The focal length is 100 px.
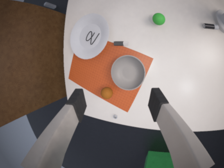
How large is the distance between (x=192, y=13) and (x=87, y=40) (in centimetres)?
40.1

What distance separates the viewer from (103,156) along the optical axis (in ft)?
4.739

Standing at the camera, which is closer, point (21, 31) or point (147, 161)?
point (21, 31)

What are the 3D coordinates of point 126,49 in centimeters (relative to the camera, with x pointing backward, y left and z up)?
(-29.9, -4.8, 11.3)

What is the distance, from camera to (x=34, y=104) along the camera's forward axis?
0.445 meters

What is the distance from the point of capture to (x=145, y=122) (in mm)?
332

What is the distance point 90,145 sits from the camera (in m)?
1.477

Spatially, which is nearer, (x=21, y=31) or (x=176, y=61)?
(x=176, y=61)

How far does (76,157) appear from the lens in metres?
1.927

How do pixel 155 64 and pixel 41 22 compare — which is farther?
pixel 41 22

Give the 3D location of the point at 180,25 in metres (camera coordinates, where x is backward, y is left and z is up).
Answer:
(-0.213, -0.212, 0.184)

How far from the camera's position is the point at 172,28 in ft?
0.740

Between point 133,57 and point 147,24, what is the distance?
123 millimetres

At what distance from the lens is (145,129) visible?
1.004 m

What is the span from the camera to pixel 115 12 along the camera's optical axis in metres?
0.281

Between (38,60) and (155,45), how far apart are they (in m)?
0.595

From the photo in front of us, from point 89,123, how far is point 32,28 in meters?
1.317
